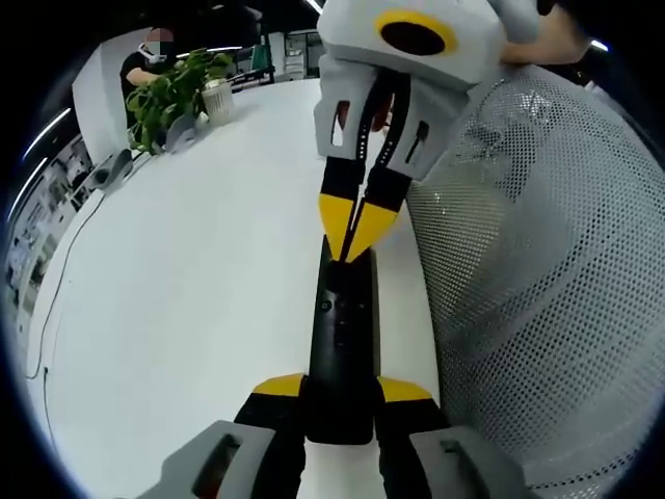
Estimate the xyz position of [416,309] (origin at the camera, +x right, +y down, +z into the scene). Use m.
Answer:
(0.058, 0.035, 0.168)

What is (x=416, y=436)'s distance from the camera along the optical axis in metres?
0.05

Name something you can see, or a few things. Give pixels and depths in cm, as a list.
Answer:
- remote (342, 343): 14.1 cm
- tabletop (187, 312): 16.2 cm

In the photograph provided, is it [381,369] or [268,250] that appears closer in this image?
[381,369]

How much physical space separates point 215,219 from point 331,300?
0.18 meters

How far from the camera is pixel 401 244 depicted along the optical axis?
0.20m

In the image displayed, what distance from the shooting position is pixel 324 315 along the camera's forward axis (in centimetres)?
15.2

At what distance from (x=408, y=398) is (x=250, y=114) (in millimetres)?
669

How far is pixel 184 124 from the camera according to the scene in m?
0.34

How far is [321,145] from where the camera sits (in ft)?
0.38

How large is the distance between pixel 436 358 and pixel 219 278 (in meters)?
0.20

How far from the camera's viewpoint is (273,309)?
0.17 metres

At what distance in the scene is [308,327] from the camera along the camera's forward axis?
0.525 feet

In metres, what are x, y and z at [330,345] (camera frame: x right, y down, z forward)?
(-0.008, 0.054, 0.141)

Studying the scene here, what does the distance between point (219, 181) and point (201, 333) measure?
22.5cm

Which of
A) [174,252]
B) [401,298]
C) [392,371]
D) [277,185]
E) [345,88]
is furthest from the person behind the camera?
[277,185]

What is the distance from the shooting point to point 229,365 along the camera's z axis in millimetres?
140

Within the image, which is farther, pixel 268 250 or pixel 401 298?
pixel 268 250
